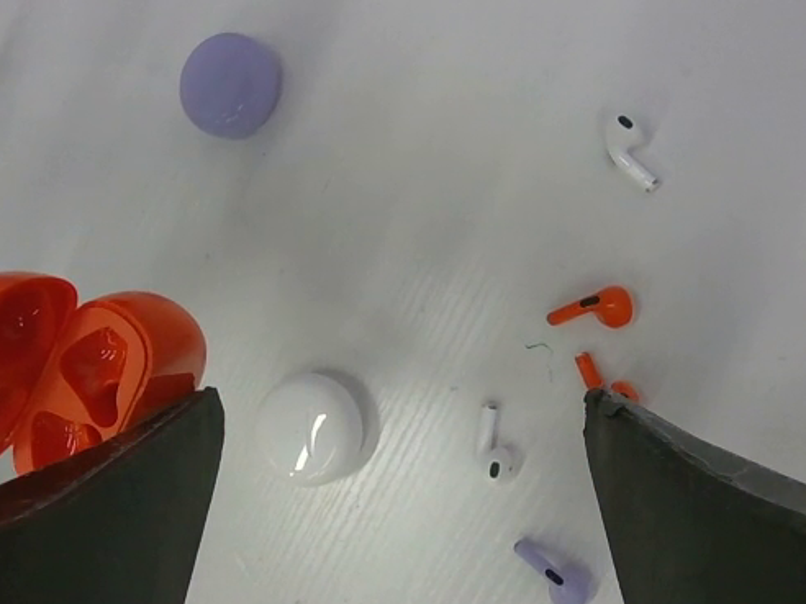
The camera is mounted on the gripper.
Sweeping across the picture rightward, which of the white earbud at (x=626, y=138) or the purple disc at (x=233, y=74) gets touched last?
The white earbud
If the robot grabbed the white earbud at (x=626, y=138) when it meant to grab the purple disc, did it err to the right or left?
Right
